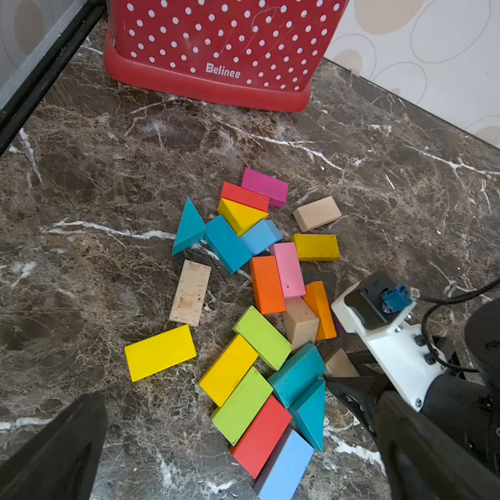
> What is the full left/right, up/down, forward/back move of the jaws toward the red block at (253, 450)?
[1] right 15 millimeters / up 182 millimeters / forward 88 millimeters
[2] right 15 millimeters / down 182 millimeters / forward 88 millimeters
2
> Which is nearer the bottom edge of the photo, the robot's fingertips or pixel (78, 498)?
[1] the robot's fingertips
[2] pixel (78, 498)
2
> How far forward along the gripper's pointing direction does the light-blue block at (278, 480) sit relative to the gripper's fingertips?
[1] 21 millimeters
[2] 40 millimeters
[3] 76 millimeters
3
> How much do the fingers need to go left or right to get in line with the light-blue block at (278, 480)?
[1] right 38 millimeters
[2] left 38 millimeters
1
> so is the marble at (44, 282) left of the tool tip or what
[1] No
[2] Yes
2
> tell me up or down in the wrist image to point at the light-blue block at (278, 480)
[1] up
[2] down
2
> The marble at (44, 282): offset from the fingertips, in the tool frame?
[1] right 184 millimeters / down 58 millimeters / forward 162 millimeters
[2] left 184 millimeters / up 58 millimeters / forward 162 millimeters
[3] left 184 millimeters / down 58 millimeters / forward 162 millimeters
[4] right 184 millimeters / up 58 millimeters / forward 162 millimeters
3
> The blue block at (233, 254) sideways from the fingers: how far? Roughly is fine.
left 4 millimeters
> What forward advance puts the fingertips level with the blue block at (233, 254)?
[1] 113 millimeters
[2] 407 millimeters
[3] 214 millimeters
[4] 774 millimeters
3
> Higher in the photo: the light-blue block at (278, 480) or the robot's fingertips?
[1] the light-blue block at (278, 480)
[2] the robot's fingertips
2
